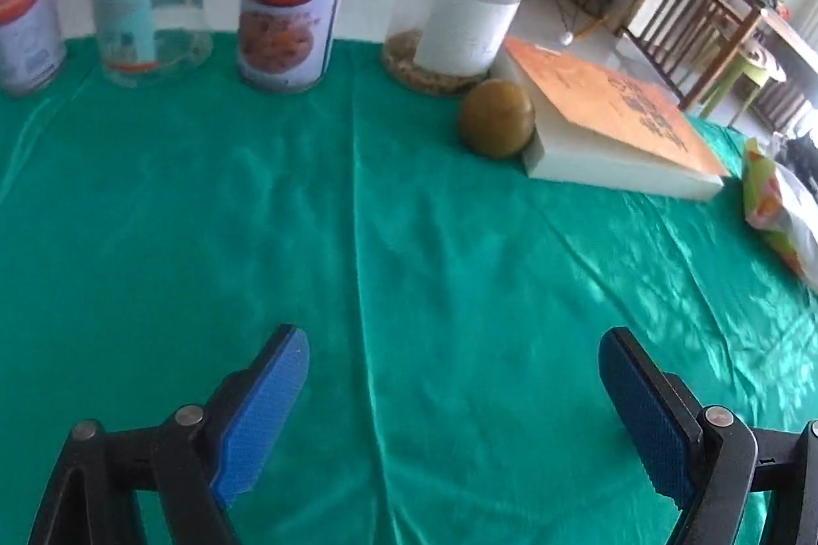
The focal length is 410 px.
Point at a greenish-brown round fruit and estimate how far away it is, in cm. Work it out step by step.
Location: (497, 118)
Endpoints: (492, 158), (500, 79)
Size in pixels = sqrt((500 - 492)^2 + (158 - 79)^2) = 79 px
True size: about 4.9 cm
Distance from the camera = focal length * true size / size in pixels = 410 * 4.9 / 79 = 25.4 cm
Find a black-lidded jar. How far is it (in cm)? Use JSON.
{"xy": [467, 4], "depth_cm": 22.8}
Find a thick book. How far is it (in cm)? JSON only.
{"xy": [617, 131], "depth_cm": 26.1}
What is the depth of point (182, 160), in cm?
18.1
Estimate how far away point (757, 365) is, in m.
0.23
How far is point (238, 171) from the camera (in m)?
0.19
